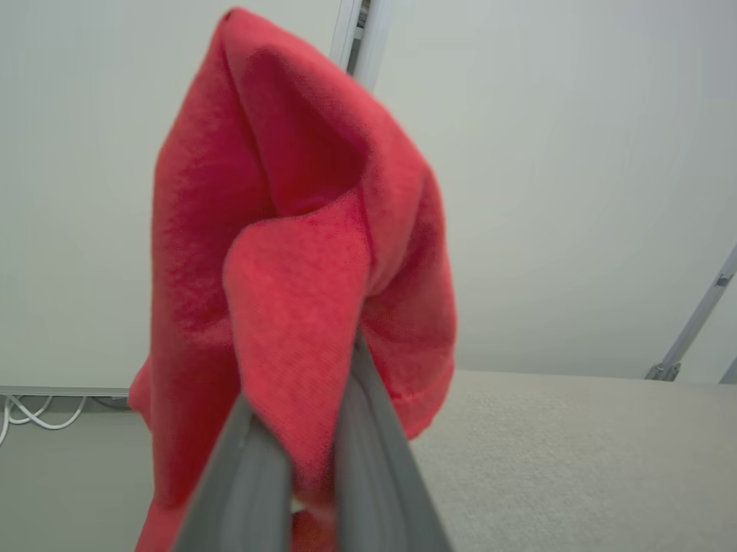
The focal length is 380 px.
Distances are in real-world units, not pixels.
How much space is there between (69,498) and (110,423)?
6.10 inches

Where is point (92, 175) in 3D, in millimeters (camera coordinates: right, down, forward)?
(-393, -145, 481)

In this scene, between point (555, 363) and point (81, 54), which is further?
point (555, 363)

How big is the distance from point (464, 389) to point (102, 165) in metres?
0.564

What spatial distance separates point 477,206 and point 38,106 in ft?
2.321

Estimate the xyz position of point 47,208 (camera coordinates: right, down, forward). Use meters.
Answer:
(-0.461, -0.098, 0.476)

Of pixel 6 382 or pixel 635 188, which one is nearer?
pixel 6 382

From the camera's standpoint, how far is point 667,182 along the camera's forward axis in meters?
0.870

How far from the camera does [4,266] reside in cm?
48.2

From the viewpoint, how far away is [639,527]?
12.09 inches

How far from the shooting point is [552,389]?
0.486 m

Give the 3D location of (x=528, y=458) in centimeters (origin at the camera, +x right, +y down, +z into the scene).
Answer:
(14.2, 16.4, 35.4)

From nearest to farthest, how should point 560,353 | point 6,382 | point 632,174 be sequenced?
point 6,382 < point 632,174 < point 560,353

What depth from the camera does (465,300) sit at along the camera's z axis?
82.1 cm

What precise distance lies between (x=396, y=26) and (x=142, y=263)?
52.8cm

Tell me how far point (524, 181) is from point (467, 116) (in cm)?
18.2

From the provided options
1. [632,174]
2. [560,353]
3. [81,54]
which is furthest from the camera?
[560,353]

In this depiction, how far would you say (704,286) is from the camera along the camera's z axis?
43.18 inches

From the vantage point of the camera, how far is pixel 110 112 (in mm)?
459

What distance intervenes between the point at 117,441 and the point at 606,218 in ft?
3.515

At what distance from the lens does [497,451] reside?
355 millimetres

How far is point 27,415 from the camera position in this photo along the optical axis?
59.4 cm

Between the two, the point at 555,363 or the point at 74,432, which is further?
the point at 555,363
